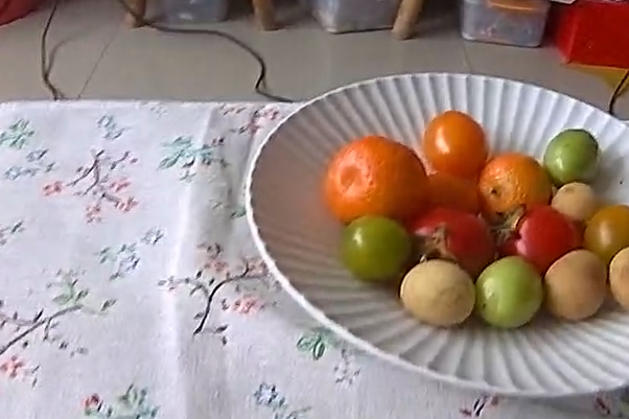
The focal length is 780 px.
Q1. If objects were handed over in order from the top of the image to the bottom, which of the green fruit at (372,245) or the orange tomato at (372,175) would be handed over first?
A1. The orange tomato.

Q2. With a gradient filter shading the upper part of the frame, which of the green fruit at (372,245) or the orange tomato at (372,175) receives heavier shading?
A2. The orange tomato.

